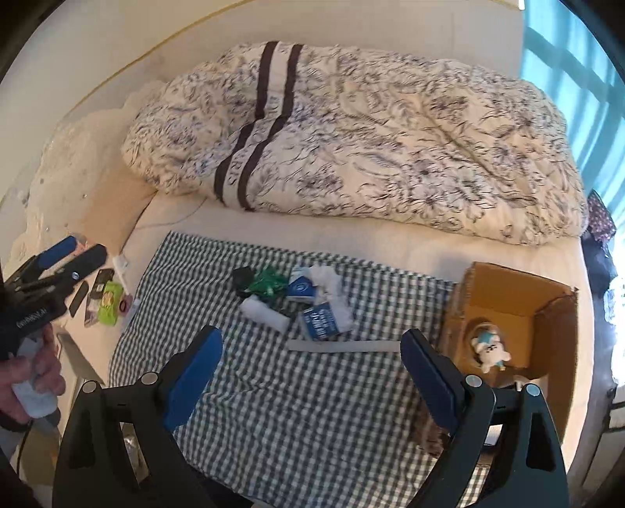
Query: Work out whether point (105, 287) or point (455, 383) is the more distant one.
Result: point (105, 287)
Query: Check which of point (185, 319) and point (287, 129) is farther from the camera.
Result: point (287, 129)
Query: Which is the more faraway one, point (195, 312) or point (336, 92)?
Result: point (336, 92)
Query: Would you say point (138, 119) lies more than 29 centimeters from where the camera is? True or false?
Result: True
Query: Distance, point (138, 119) to point (195, 312) (centimetres)? Just the number.
Result: 80.2
Query: Any idea how far point (455, 383) is from point (287, 129) (centimetres)? Just the number.
Result: 72.7
